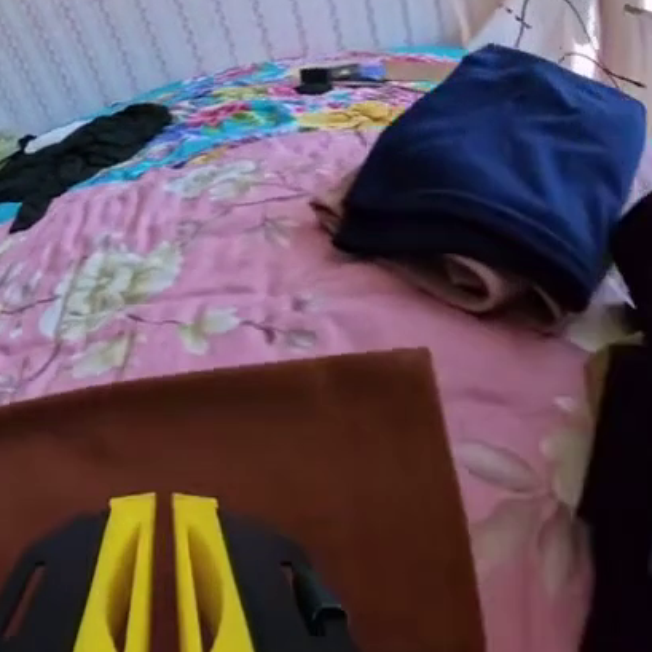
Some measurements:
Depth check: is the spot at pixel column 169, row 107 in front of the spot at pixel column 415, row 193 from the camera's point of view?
nope
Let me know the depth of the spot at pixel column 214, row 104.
~106.7 cm
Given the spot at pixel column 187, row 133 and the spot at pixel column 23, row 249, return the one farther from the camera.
the spot at pixel column 187, row 133
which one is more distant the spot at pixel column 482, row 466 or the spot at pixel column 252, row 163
the spot at pixel column 252, row 163
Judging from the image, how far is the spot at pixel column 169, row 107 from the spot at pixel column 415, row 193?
~104.7 cm
